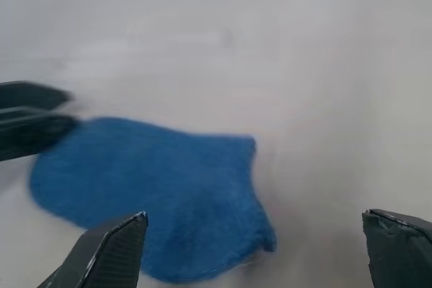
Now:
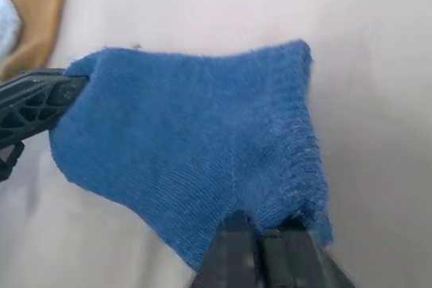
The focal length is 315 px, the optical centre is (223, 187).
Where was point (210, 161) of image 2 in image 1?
moved
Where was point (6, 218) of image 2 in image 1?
out of view
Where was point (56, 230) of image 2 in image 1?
out of view
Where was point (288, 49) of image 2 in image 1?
moved
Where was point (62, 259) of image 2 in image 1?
out of view
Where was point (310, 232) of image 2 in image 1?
on the gripper
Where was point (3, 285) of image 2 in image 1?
out of view
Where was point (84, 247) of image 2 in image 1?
out of view
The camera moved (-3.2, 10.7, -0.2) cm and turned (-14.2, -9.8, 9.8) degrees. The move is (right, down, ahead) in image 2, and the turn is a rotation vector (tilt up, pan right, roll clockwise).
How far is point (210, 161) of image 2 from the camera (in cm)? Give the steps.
Match in image 1: it moved, so can't triangulate
Estimated depth: about 11.9 cm
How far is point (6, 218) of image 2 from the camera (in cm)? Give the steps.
Match in image 1: out of view, so can't triangulate
Estimated depth: about 21.5 cm
